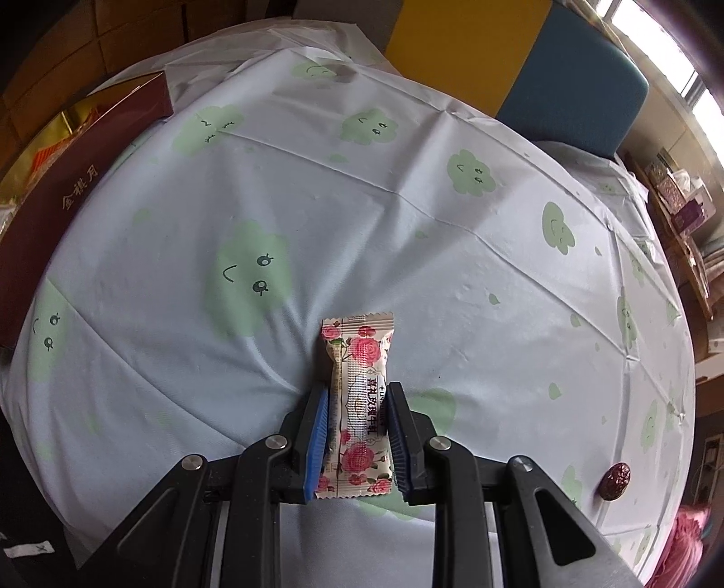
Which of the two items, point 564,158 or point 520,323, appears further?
point 564,158

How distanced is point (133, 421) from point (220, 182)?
148 mm

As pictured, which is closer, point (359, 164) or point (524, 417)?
point (524, 417)

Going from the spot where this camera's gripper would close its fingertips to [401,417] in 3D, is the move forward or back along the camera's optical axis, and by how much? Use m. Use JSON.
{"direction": "back", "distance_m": 0.037}

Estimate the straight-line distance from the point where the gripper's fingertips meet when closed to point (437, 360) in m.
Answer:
0.042

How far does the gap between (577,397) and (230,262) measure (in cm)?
23.4

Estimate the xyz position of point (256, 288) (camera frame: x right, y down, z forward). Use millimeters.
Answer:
(-48, -13, 130)

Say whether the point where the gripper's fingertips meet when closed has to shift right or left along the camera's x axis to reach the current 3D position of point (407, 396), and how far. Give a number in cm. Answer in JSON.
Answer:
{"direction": "right", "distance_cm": 2.3}

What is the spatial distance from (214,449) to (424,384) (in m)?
0.101

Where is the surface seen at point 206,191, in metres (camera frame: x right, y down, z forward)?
(-0.094, -0.079, 0.145)

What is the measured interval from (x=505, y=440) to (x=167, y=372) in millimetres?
174

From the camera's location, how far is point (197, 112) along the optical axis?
15.6 cm

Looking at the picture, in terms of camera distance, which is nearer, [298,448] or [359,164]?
[298,448]

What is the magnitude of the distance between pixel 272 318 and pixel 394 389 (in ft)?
0.210

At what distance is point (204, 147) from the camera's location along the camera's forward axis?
0.158m

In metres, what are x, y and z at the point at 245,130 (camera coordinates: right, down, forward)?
(-0.086, -0.145, 0.170)

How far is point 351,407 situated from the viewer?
0.108m

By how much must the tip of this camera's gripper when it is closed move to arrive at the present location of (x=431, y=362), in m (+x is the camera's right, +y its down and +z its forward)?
(0.036, -0.013, 0.003)

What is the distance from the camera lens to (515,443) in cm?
12.3

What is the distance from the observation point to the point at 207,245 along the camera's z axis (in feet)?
0.436

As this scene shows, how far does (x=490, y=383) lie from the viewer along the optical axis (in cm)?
13.4

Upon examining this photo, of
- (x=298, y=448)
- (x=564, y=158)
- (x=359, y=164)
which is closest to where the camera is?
(x=298, y=448)

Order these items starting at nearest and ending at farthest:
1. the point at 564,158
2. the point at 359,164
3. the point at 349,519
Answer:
the point at 349,519, the point at 359,164, the point at 564,158

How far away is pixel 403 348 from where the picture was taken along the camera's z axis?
133 millimetres

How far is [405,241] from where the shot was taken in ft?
0.511

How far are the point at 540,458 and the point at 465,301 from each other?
107 mm

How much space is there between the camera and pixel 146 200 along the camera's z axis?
0.442 ft
